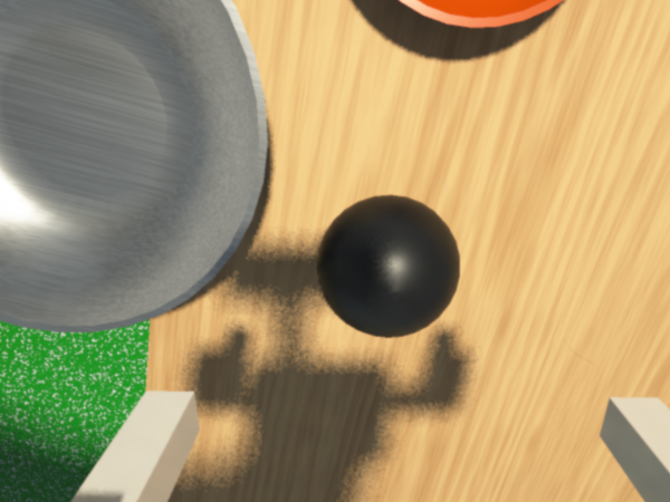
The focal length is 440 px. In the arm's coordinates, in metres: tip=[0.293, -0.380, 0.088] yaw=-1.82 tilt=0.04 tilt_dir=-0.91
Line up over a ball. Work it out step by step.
Ball: at (389, 266)
Going straight down, the gripper lands at: (378, 290)
Gap right in the picture ≈ 0.004 m
Gap up in the picture ≈ 0.008 m
Picture right, in the arm's axes = (cos(yaw), sin(yaw)) = (cos(-1.82), sin(-1.82)) = (-0.247, -0.969)
Picture up, in the arm's axes = (-sin(yaw), cos(yaw)) = (0.969, -0.247)
Move = gap right · picture right + gap up · picture up = 0.004 · (-0.247, -0.969) + 0.008 · (0.969, -0.247) = (0.007, -0.006) m
New position = tip + move = (0.293, -0.380) + (0.007, -0.006) = (0.300, -0.386) m
Length of the move = √(0.007² + (-0.006)²) = 0.009 m
Lined up before the move (within 0.02 m)? 0.009 < 0.02, so yes
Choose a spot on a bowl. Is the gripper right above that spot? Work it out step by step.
Bowl: at (118, 150)
Going straight down, the gripper lands at: (378, 290)
Gap right in the picture ≈ -0.111 m
Gap up in the picture ≈ 0.042 m
Picture right, in the arm's axes = (cos(yaw), sin(yaw)) = (cos(-1.82), sin(-1.82)) = (-0.247, -0.969)
Picture up, in the arm's axes = (-sin(yaw), cos(yaw)) = (0.969, -0.247)
Move = gap right · picture right + gap up · picture up = -0.111 · (-0.247, -0.969) + 0.042 · (0.969, -0.247) = (0.068, 0.097) m
New position = tip + move = (0.293, -0.380) + (0.068, 0.097) = (0.361, -0.283) m
Length of the move = √(0.068² + 0.097²) = 0.118 m
Lined up (within 0.02 m)? 0.118 ≥ 0.02, so no
